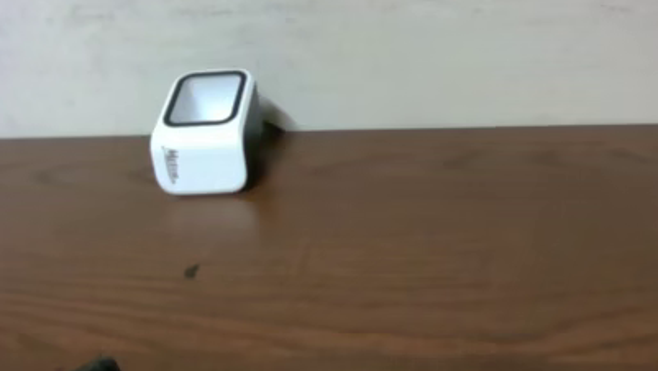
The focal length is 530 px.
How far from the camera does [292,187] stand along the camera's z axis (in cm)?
51.8

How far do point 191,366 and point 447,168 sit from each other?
0.991 feet

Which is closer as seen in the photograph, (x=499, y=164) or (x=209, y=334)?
(x=209, y=334)

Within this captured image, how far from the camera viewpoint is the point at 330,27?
0.57 metres

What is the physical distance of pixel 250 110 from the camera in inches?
21.04

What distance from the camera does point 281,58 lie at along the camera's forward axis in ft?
1.98

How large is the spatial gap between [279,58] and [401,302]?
13.67 inches

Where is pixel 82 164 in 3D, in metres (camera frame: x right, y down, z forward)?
(-0.270, -0.022, 0.620)

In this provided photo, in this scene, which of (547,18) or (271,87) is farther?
(271,87)

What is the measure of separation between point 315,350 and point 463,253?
0.453ft

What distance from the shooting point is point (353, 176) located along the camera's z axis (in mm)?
525

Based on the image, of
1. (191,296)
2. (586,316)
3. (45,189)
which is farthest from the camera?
(45,189)

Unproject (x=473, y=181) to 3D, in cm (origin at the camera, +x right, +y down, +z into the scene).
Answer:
(13.5, -0.4, 48.7)

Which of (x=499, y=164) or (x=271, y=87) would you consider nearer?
(x=499, y=164)

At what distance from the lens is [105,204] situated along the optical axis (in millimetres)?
530

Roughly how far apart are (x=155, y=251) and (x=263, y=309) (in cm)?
12.8

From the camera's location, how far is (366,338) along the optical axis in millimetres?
330

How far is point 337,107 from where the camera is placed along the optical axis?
24.44 inches

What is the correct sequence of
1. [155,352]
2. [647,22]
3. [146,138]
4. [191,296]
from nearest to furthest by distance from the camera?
[155,352] → [191,296] → [647,22] → [146,138]

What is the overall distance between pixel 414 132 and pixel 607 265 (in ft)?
0.95

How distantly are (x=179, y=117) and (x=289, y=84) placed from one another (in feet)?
0.47

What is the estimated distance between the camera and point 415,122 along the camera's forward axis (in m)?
0.61

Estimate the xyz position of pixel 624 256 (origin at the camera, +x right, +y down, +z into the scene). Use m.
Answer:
(0.215, 0.052, 0.366)
